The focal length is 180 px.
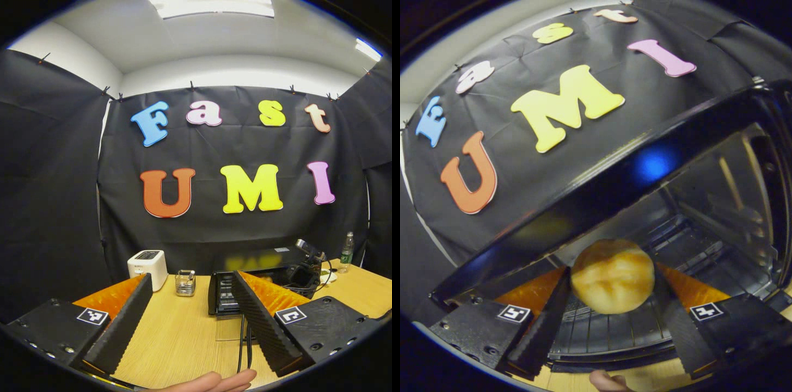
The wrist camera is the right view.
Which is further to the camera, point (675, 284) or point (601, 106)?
point (601, 106)

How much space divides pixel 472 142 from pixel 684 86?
2.838 ft

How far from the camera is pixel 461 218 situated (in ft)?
2.020

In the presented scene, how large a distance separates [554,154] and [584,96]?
259 millimetres

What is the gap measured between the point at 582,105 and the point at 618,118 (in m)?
0.139

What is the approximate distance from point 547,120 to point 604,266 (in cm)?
59.2

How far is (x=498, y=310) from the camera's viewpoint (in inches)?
2.36

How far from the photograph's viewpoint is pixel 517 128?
559mm

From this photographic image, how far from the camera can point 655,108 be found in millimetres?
498

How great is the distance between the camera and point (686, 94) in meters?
0.471

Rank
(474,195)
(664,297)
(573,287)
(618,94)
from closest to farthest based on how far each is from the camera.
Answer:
(664,297)
(573,287)
(618,94)
(474,195)

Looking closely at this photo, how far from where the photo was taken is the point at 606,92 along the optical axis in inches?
20.19

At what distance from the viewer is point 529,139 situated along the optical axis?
1.849 feet

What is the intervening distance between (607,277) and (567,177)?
19.17 inches

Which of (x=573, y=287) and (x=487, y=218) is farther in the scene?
(x=487, y=218)

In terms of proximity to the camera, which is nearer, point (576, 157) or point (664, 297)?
point (664, 297)

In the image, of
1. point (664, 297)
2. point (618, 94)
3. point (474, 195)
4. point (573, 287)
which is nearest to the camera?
point (664, 297)

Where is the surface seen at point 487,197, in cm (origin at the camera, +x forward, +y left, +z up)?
(59.9, 42.8, -0.4)

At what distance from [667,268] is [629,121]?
52.8 cm

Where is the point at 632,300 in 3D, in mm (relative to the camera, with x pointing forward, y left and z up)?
(100, -24, -82)

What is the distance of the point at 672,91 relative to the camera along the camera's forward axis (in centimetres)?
47.6

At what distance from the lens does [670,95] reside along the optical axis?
1.577ft

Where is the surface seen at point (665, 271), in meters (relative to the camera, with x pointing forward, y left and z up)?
(0.118, -0.053, -0.067)
